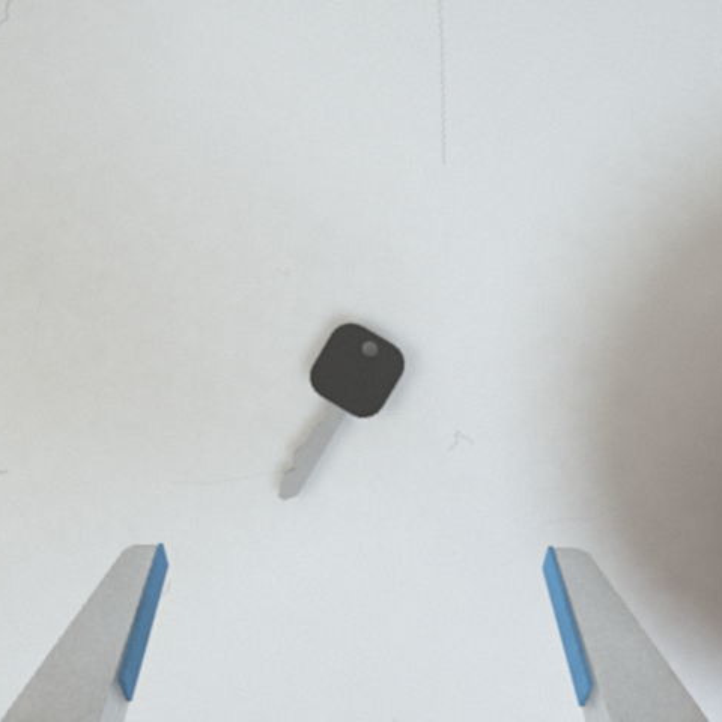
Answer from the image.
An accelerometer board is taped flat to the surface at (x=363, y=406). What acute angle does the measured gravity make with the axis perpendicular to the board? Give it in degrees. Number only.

0

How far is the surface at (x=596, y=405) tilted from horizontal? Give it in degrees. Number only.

0

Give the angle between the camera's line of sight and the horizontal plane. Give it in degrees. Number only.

85

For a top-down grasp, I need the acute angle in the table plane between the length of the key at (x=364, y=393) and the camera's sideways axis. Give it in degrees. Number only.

59

